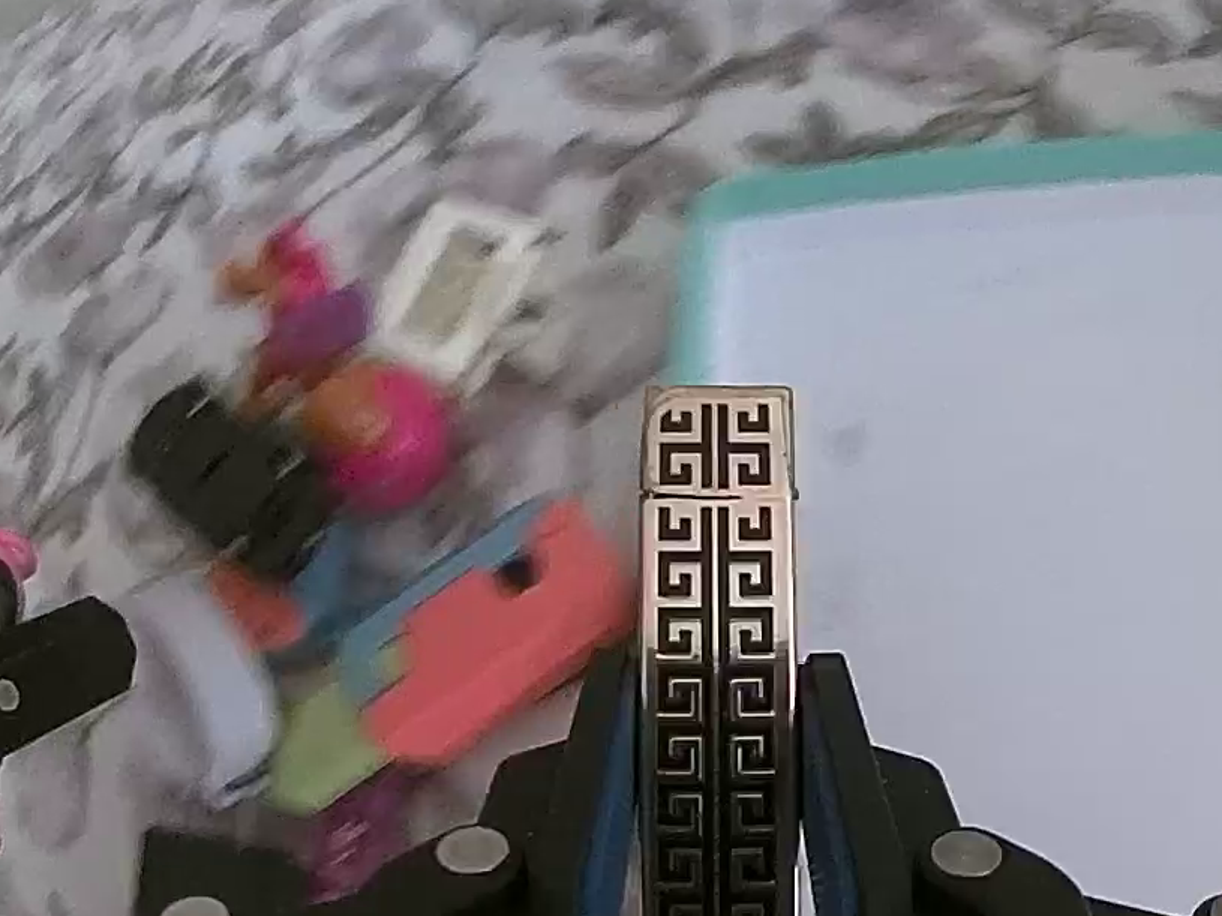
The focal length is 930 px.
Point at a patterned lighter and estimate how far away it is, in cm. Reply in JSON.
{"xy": [718, 579], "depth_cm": 11.5}
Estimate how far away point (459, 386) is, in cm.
24.2
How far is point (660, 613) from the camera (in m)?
0.114
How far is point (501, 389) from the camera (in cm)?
25.6
